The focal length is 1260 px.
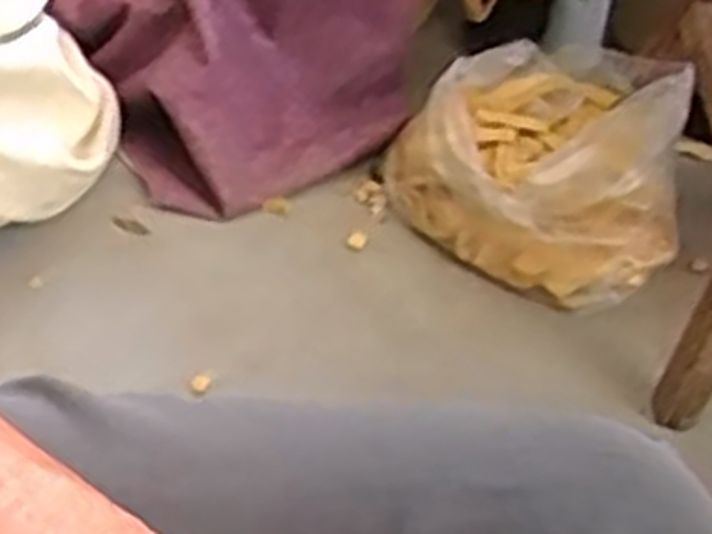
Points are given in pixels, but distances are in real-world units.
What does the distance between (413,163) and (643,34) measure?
1.107ft

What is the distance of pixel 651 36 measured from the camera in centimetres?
131.4

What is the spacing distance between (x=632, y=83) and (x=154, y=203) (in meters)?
0.453

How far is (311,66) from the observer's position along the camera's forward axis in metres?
1.193

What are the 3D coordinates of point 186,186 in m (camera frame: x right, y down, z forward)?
(-0.155, -0.073, 1.139)

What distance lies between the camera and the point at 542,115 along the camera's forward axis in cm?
115.7

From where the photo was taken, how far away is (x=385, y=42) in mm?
1187

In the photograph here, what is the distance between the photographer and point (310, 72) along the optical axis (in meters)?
1.193

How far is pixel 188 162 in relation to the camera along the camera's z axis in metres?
1.135

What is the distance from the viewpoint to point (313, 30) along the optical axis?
46.55 inches

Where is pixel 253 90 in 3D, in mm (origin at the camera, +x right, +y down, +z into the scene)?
(-97, -166, 1191)

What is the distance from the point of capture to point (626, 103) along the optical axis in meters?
1.160

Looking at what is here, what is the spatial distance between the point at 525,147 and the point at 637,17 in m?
0.275

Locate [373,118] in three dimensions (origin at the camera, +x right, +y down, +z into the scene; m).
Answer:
(0.016, -0.139, 1.197)

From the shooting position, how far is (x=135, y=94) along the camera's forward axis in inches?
45.50
